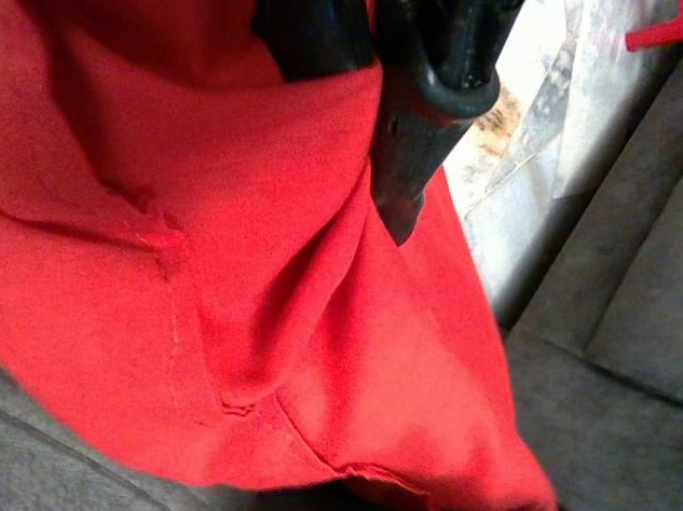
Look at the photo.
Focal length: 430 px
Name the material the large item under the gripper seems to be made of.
Woven fabric
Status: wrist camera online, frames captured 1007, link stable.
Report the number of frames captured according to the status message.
The status message says 1007 frames were captured.
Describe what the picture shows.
A black gripper reaches into a rumpled red piece of fabric lying on a grey, seamed surface, with a pale patterned surface visible to the right.
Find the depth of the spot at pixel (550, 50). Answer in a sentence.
Looking through the camera, the spot at pixel (550, 50) is about 31.4 inches away.
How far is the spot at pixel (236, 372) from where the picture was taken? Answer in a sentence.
From the lens, the spot at pixel (236, 372) is about 2.7 inches away.
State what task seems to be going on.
The gripper seems to be handling or picking up a piece of red fabric.
